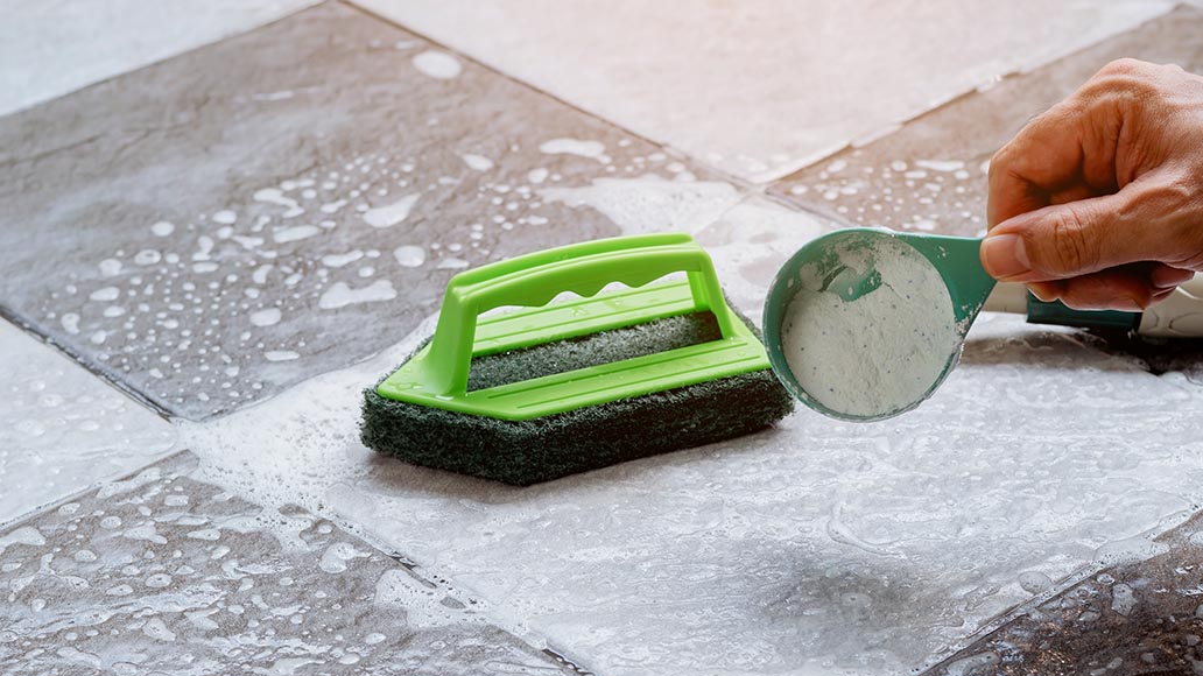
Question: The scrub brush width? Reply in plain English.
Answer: The width of the scrub brush is 76 mm.

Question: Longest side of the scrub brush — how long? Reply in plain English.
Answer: Physically, the scrub brush is about 136 mm in length.

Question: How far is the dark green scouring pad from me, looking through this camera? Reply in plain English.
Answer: Relative to the camera, the dark green scouring pad sits at a depth of 775 mm.

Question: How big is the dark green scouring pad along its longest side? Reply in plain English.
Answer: Judging from the image, the dark green scouring pad is about 143 mm long.

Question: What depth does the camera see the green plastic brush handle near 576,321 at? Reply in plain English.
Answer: Relative to the camera, the green plastic brush handle near 576,321 sits at a depth of 819 mm.

